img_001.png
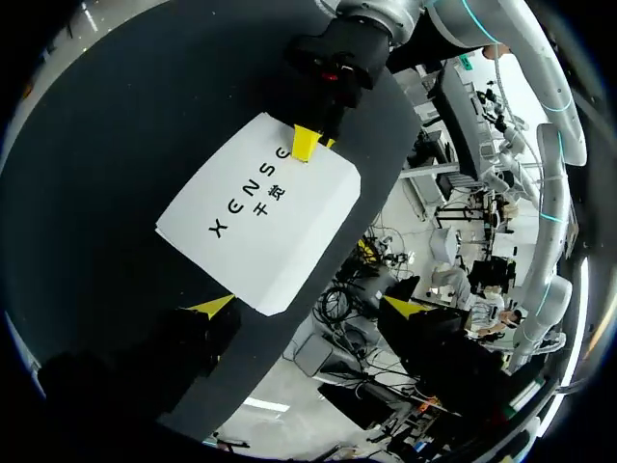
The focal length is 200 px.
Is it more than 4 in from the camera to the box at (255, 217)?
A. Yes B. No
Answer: A
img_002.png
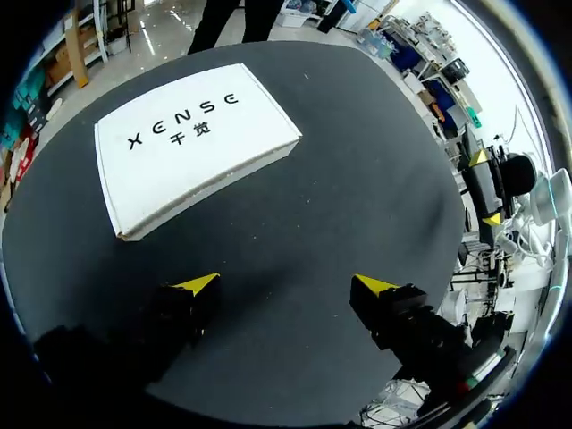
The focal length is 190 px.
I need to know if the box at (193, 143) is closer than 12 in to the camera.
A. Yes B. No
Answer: A
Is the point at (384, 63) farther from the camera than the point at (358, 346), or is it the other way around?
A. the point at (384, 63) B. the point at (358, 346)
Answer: A
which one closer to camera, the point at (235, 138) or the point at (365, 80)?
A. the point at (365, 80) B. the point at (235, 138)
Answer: B
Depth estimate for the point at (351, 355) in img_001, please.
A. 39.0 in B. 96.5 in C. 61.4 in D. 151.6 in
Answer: A
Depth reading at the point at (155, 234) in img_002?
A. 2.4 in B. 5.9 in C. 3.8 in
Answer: B
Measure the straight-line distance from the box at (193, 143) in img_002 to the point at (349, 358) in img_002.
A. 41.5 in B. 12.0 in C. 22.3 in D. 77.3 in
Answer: B
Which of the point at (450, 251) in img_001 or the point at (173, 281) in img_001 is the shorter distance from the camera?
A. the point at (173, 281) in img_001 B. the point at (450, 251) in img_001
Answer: A
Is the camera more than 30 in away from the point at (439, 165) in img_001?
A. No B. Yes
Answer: B
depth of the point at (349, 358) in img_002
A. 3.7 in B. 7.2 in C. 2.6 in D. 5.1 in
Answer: B
